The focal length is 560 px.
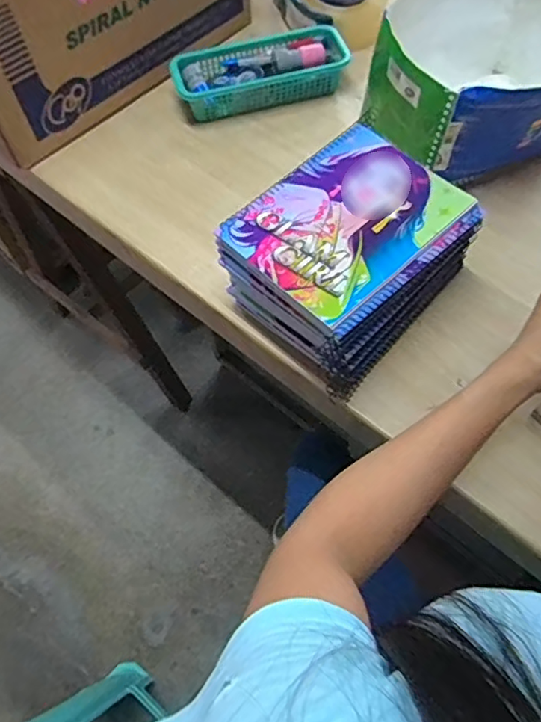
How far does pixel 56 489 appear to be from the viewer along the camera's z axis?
148.5 centimetres

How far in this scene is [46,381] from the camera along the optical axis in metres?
1.657

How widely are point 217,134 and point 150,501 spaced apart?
0.990 meters

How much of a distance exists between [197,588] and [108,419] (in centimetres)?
53.4

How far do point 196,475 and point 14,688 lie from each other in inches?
24.53

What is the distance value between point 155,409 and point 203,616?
1.822 feet

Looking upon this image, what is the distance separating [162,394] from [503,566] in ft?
3.916

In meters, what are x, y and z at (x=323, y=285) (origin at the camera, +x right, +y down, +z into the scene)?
(0.045, -0.064, 0.481)

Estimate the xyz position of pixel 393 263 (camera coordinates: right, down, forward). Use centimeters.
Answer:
(10.8, -8.6, 49.3)

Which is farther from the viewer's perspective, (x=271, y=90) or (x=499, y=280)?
(x=271, y=90)

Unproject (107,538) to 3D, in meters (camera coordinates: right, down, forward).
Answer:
(-0.403, 0.440, 1.394)

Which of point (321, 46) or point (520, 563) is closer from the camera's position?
point (520, 563)

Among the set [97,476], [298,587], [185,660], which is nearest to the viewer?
[298,587]

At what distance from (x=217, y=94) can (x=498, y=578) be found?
657 mm

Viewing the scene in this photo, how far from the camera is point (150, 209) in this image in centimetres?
68.2

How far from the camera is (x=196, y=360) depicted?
157.7 cm

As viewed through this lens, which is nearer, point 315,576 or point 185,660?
point 315,576

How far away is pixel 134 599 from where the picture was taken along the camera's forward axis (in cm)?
134.1

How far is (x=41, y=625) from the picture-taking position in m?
1.332

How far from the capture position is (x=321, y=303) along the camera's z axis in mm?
471

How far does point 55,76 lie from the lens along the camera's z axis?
673 mm

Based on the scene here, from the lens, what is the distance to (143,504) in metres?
1.440

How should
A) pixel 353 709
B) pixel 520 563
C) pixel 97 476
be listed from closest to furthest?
pixel 353 709, pixel 520 563, pixel 97 476
